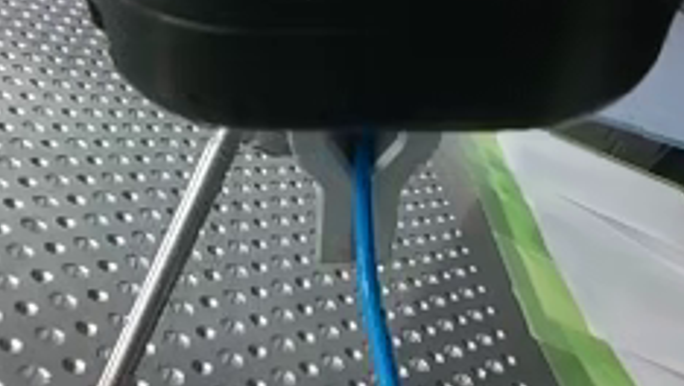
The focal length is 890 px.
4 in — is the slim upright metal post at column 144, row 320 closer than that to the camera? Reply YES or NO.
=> NO
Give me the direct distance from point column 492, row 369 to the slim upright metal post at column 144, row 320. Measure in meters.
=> ~0.202 m
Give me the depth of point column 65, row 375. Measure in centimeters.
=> ~26.0 cm
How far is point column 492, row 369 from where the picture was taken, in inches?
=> ~15.1 in
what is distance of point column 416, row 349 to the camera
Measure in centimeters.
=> ~37.0 cm
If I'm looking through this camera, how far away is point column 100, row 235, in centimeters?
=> ~33.7 cm
